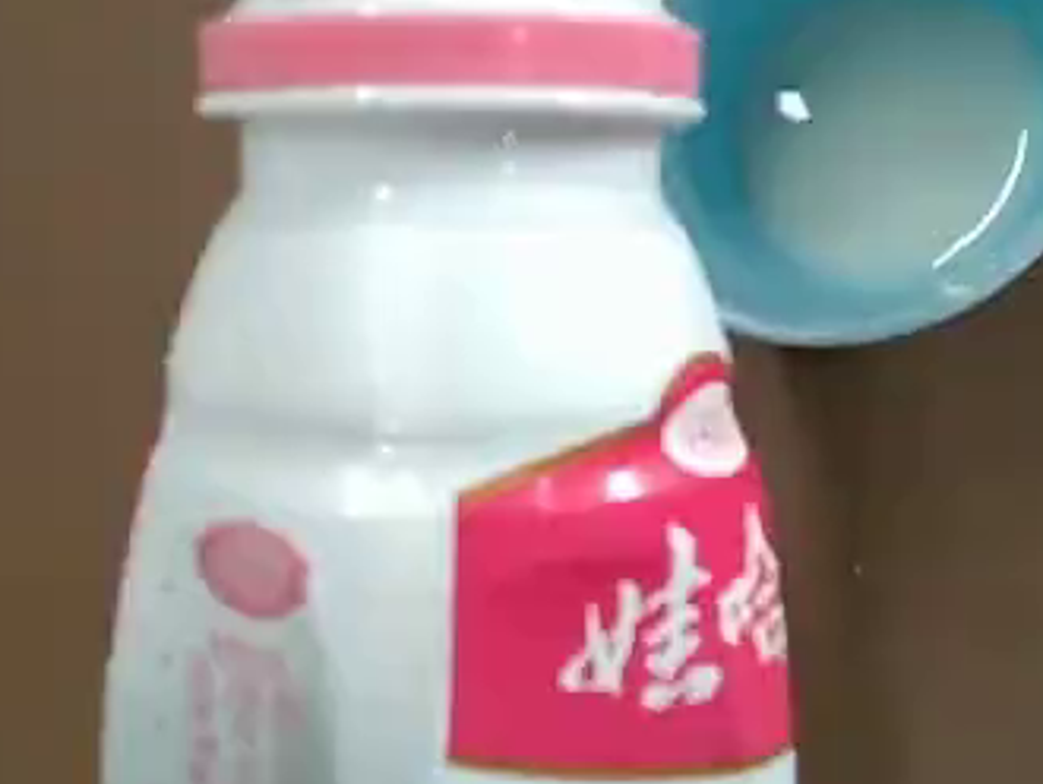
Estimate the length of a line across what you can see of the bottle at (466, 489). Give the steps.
Real size ≈ 4.8 cm
Opposite edges: (143, 489), (763, 489)
Size in the image = 763 − 143 = 620 px
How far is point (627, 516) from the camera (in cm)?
8.5
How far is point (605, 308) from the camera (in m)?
0.089
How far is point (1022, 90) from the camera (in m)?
0.218
